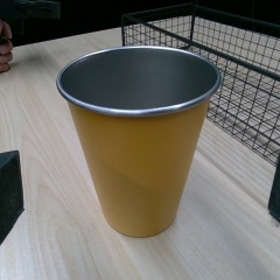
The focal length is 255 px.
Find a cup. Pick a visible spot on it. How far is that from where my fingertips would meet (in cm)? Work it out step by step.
Where the fingertips would meet: pixel (139, 154), depth ~ 11.2 cm
Cup: pixel (139, 140), depth ~ 11.7 cm
Ahead = object depth - fingertip depth = 11.7 - 11.2 = 0.5 cm
Right of the fingertips ~ 0.0 cm
Down from the fingertips ~ -0.6 cm
Total distance = sqrt(ahead**2 + right**2 + down**2) = sqrt(0.5**2 + 0.0**2 + (-0.6)**2) = 0.8 cm
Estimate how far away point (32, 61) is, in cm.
48.0
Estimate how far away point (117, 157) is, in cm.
12.8
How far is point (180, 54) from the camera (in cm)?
16.1
